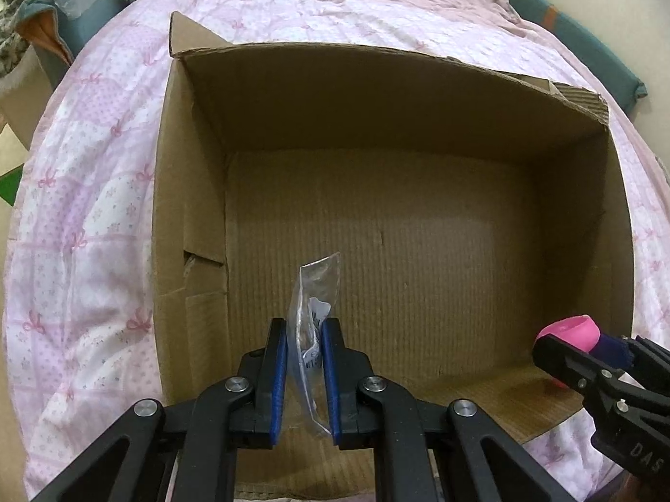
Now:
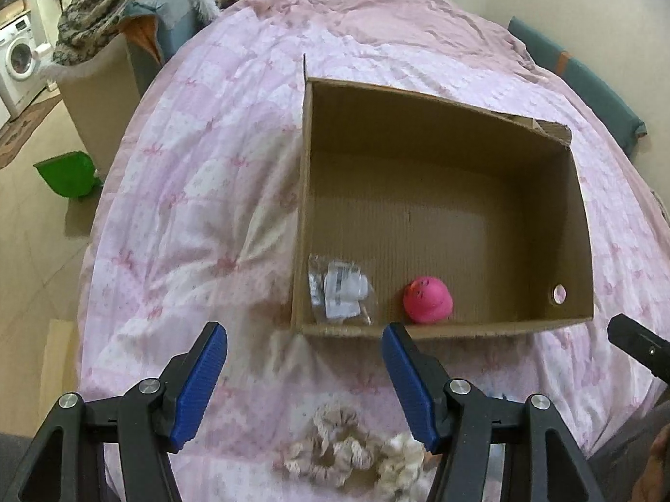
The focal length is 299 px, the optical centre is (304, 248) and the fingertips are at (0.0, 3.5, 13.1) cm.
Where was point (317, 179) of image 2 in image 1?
[238, 193]
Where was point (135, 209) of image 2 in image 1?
[35, 262]
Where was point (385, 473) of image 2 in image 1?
out of view
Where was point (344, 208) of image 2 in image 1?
[282, 236]
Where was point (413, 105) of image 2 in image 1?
[365, 66]
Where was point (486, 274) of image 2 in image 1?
[492, 303]
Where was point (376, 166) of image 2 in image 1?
[329, 163]
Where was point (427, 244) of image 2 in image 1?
[410, 273]
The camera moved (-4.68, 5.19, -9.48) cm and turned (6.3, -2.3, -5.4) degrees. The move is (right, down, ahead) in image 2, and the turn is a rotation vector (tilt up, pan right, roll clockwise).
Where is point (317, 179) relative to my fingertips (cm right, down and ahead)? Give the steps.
In image 1: (238, 193)
Lens distortion: small
Corrected for the turn = (238, 193) rotated by (-6.3, 2.3, 5.4) degrees = (255, 221)
Shift in x = 255 - 317 = -62 px
Pixels from centre = 255 - 304 = -49 px
Depth = (focal length × move right - pixels from centre × move ahead) / shift = (299 × (-4.68) - (-49) × (-9.48)) / (-62) = (-1399.32 - 464.52) / (-62) = -1863.84 / (-62) = 30.1 cm
Right of the camera = (x - centre x) × depth / focal length = (317 - 304) × 30.1 / 299 = 1.3 cm
Down from the camera = (y - centre y) × depth / focal length = (179 - 248) × 30.1 / 299 = -6.9 cm
Offset = (right, down, depth) - fingertips = (1.3, -6.9, 30.1) - (0.0, 3.5, 13.1) = (1.3, -10.4, 17.0) cm
Would the fingertips close on that exact spot? no
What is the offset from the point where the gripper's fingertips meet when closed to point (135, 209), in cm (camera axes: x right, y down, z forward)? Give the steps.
In image 1: (35, 262)
Lens distortion: too large to triangulate
Estimated depth ≈ 28.5 cm
Right of the camera ≈ -18.3 cm
Down from the camera ≈ -4.1 cm
Offset = (right, down, depth) - fingertips = (-18.3, -4.1, 28.5) - (0.0, 3.5, 13.1) = (-18.3, -7.6, 15.4) cm
Would the fingertips close on that exact spot? no
